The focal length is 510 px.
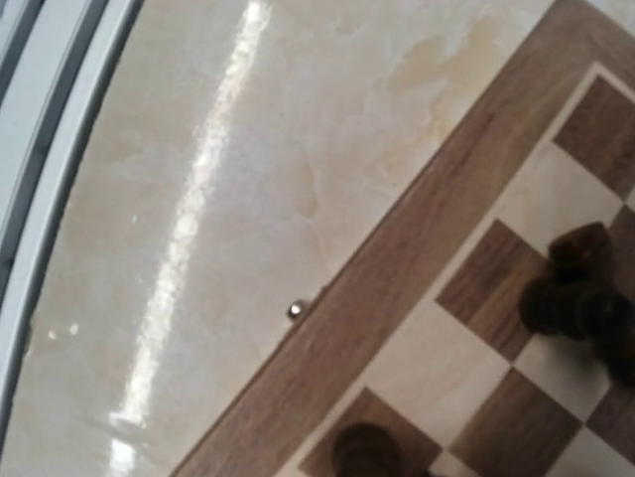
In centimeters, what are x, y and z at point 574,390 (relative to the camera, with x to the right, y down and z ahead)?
(7.7, 4.5, 13.6)

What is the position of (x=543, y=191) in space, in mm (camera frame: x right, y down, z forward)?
(69, -14, 144)

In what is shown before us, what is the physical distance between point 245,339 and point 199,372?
0.019 meters

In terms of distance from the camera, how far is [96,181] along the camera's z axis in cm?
17.5

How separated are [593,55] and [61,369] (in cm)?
21.3

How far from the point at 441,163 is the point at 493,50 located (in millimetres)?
62

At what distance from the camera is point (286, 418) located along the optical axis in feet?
0.457

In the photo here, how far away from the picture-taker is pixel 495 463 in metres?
0.135

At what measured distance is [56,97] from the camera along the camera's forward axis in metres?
0.179

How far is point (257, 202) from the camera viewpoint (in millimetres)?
172

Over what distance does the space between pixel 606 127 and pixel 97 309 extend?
18.1 centimetres

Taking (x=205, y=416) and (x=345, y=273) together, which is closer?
(x=345, y=273)

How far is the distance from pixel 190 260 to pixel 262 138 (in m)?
0.049

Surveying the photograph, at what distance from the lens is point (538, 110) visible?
0.147m

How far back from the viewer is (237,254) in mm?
170

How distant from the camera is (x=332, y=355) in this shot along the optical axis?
0.141 metres

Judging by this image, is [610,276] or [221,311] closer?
[610,276]

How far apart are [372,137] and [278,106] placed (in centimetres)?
3.5

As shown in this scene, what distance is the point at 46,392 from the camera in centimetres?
16.7

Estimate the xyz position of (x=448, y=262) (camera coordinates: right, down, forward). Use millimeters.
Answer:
(39, 7, 142)

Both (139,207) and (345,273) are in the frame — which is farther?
(139,207)
